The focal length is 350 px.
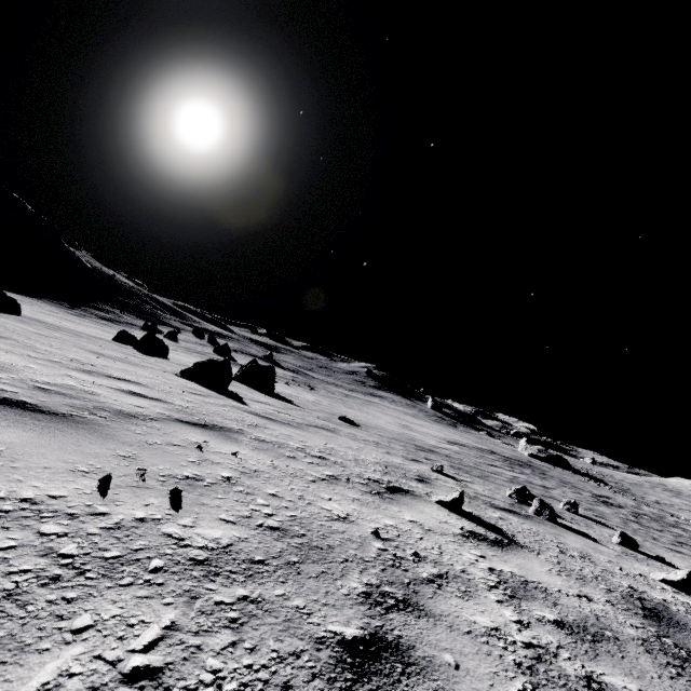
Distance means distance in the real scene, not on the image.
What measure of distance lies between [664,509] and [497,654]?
1787 inches

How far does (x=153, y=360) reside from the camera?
11.1 meters

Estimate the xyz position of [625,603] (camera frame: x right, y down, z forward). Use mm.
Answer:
(2040, 1875, 2516)

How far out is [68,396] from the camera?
304cm

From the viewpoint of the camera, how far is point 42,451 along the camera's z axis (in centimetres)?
182

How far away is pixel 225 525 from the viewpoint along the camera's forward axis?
1.68 meters

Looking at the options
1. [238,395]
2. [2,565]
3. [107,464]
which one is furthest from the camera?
[238,395]

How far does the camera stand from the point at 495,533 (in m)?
3.30

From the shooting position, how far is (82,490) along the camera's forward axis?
1.56m

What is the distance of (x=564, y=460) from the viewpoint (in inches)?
1907

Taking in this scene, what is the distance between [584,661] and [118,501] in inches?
86.1

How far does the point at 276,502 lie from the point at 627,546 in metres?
6.04

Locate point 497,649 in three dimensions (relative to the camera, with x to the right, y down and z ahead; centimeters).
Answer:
(61, 122, 139)

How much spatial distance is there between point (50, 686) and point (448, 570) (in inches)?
73.4

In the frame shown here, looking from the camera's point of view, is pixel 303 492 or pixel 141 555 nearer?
pixel 141 555

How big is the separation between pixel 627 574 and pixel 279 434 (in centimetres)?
413

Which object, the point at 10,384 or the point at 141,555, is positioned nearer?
the point at 141,555

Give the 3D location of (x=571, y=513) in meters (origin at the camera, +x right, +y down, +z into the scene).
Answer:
(5.11, 3.79, 7.80)

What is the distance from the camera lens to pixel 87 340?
10203mm

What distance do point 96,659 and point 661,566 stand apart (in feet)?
21.4

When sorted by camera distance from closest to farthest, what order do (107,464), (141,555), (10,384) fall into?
(141,555)
(107,464)
(10,384)

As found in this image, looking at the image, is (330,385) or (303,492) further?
(330,385)

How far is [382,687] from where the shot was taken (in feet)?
3.33
